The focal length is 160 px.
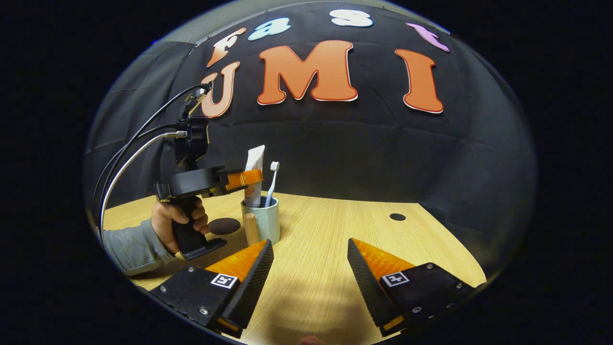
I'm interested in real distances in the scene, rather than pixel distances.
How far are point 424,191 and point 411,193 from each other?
5.7cm

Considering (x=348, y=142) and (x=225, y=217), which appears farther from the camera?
(x=348, y=142)

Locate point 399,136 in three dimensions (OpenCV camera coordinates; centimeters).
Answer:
(29.9, -15.3, 42.7)

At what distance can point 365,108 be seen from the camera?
42.6 centimetres

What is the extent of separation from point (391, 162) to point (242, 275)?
1.743ft

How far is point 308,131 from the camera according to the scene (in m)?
0.52

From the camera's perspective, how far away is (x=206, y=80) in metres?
0.54

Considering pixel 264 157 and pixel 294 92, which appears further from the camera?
pixel 264 157

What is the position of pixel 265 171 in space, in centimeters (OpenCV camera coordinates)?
(-18.4, -2.9, 64.1)

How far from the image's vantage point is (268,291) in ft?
0.53

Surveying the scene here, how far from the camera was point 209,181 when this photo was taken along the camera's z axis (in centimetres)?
16.0

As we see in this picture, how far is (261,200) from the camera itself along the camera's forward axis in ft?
1.07

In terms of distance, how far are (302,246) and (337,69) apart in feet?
1.95

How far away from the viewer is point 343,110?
0.45 meters

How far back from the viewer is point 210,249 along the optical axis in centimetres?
18.1

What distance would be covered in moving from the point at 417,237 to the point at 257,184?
0.41 meters

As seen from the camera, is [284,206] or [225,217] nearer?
[225,217]
